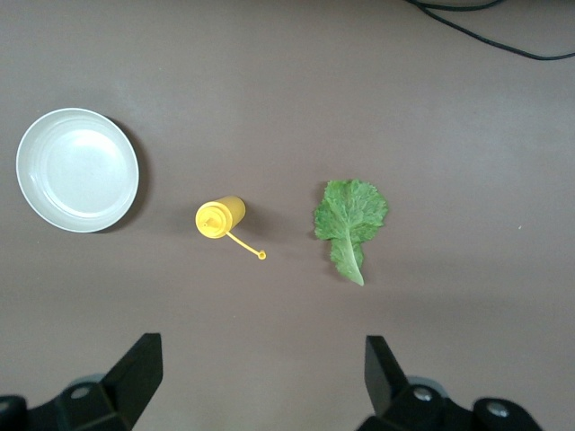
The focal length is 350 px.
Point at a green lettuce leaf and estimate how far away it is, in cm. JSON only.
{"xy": [350, 216], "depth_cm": 56.5}
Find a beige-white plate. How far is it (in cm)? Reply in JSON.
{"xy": [77, 170], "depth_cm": 57.3}
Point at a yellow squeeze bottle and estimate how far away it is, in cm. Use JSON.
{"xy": [220, 218], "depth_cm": 43.6}
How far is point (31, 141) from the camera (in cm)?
55.3
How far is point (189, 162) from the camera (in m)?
0.576
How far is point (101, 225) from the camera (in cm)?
57.2
